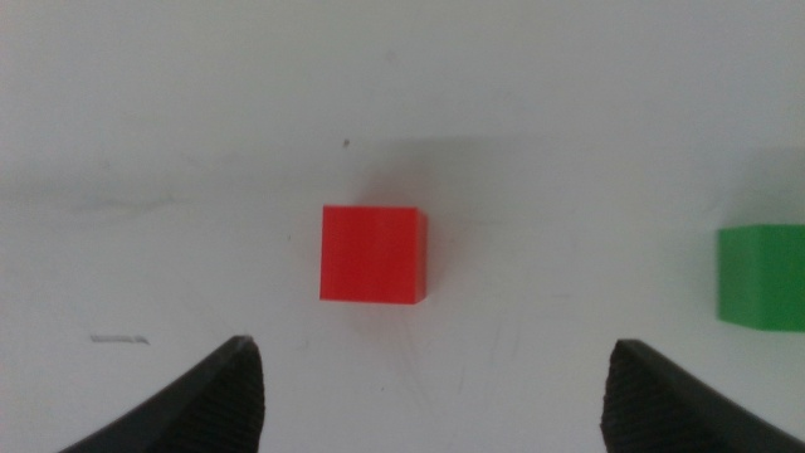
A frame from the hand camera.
(1) side-to-side offset of the small matte bright-green cube at [761, 249] from fingertips
Round it.
Solution: Right: 0.16 metres.
(2) side-to-side offset of the red cube at [372, 234] from fingertips
Round it.
Solution: Left: 0.02 metres.
(3) Give the depth of the red cube at [372, 234] relative to the camera. Round it.
Solution: ~0.28 metres.
(4) Would the small matte bright-green cube at [761, 249] remain out ahead of the end effector after it moves 0.072 metres forward? Reply YES or NO.
Solution: YES.
